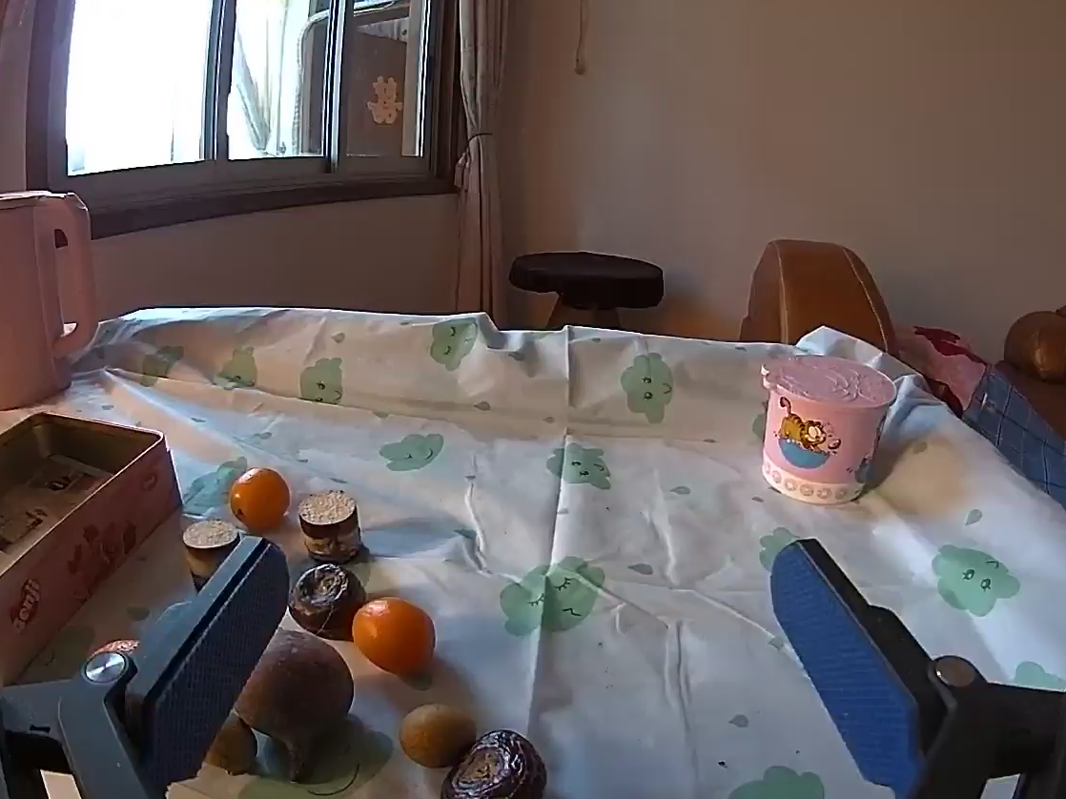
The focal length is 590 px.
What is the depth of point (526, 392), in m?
0.486
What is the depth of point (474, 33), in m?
2.130
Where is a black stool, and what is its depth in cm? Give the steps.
Location: (586, 279)
Edges: (527, 290), (664, 288)
Size in pixels = √((664 − 527)² + (290 − 288)²) = 137 px
Real size ≈ 51.9 cm
Depth = focal length × real size / size in pixels = 590 × 51.9 / 137 = 223.5 cm
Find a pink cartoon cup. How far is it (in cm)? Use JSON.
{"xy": [828, 427], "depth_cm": 35.6}
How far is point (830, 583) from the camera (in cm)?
8.5
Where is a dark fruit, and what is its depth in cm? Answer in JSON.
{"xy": [494, 780], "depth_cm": 16.0}
